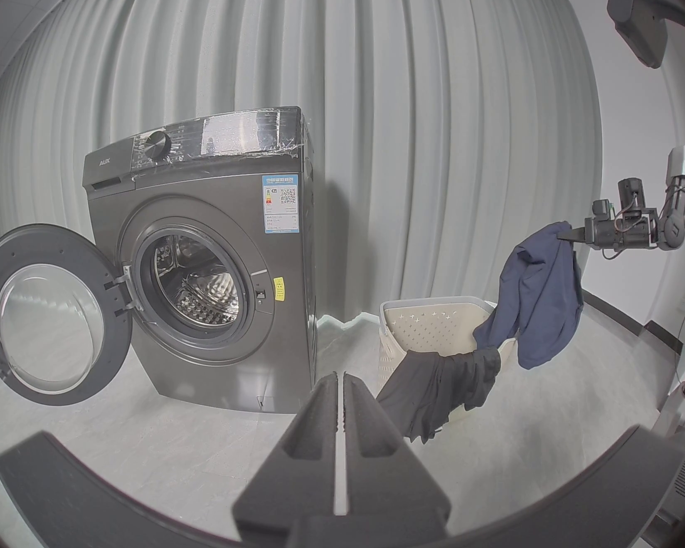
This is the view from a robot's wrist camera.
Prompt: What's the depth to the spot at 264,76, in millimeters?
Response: That's 652 mm.

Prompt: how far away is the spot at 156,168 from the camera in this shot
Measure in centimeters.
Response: It's about 32.1 cm away.

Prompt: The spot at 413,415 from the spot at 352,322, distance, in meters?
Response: Around 0.737 m, point to point.

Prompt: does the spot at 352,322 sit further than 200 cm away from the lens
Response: no

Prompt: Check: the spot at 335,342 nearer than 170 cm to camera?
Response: yes

